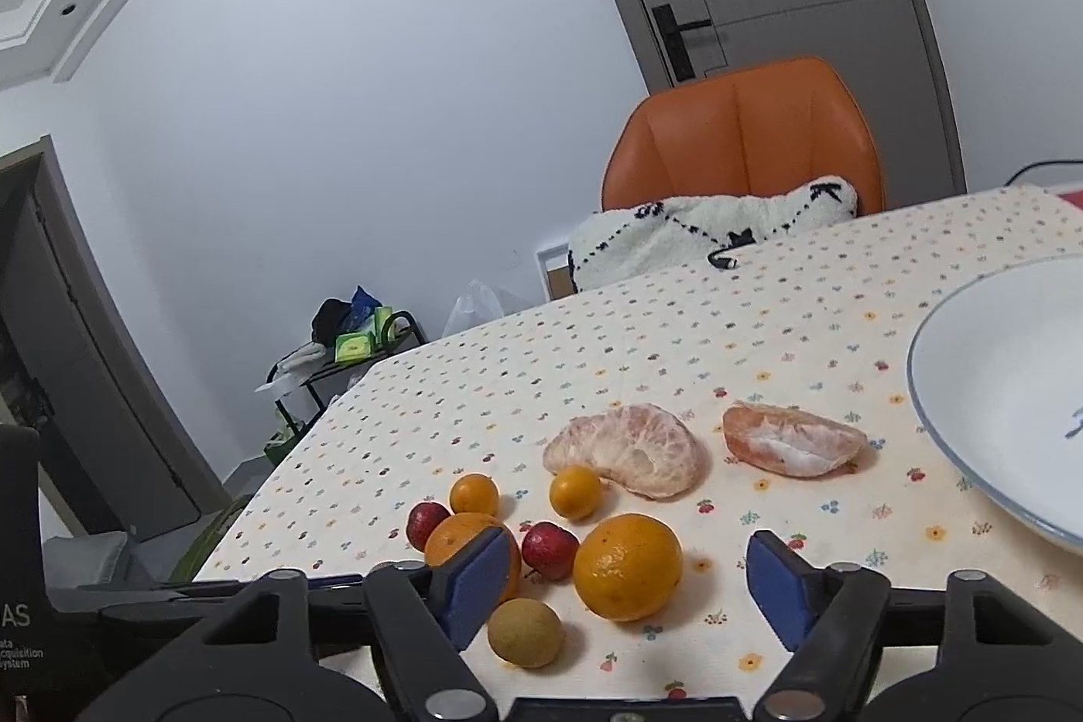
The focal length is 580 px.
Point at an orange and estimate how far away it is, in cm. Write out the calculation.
Position in the image: (627, 567)
Edge pixels: (601, 617), (653, 517)
Size in pixels = sqrt((653 - 601)**2 + (617 - 517)**2) = 113 px
True size ~ 4.0 cm
Distance from the camera = focal length * true size / size in pixels = 580 * 4.0 / 113 = 20.5 cm
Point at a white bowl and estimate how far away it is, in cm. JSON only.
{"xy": [1074, 401], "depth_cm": 19.6}
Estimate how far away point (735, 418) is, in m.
0.257
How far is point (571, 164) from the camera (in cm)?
162.0
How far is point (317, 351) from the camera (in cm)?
183.1
